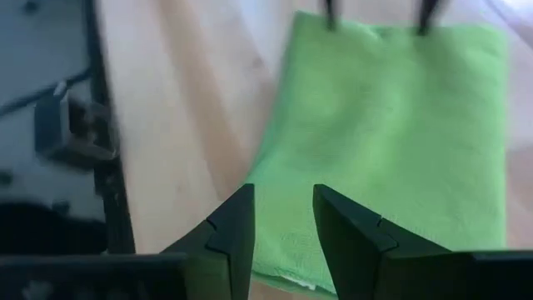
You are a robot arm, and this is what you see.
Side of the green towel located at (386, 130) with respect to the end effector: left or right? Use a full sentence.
With the gripper as reference, the green towel sits to the right.

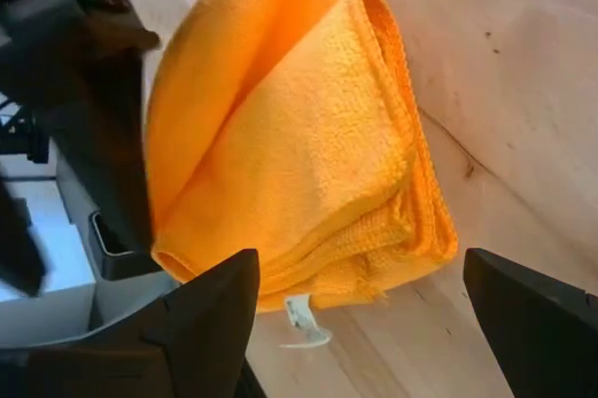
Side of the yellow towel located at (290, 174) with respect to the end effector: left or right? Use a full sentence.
With the gripper as reference, the yellow towel sits to the left.

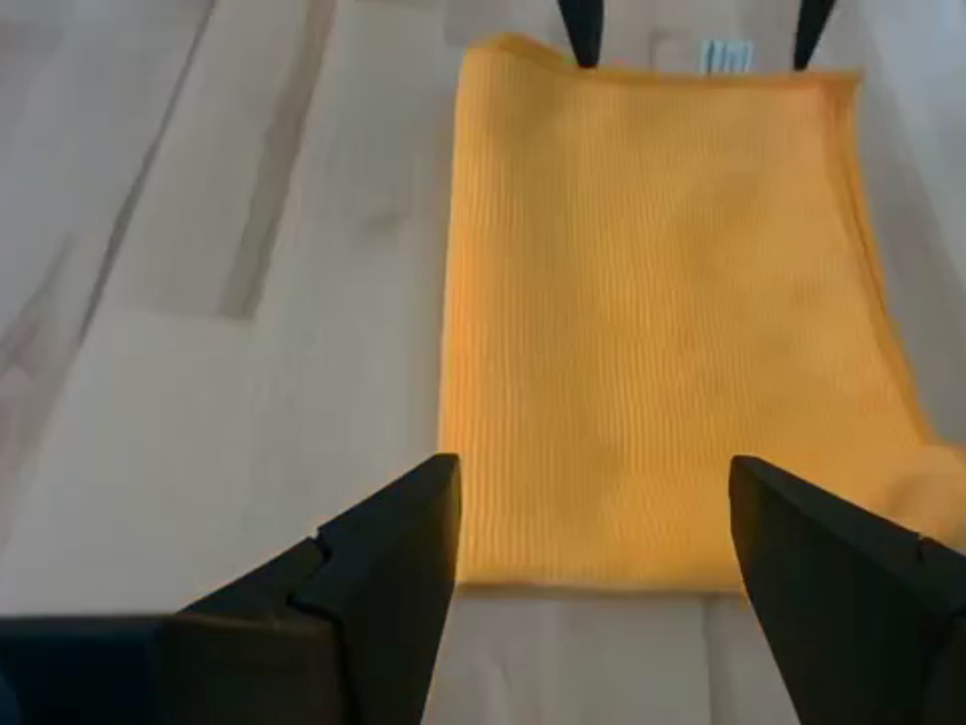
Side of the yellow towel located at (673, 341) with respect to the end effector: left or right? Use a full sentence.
With the gripper as reference, the yellow towel sits to the right.

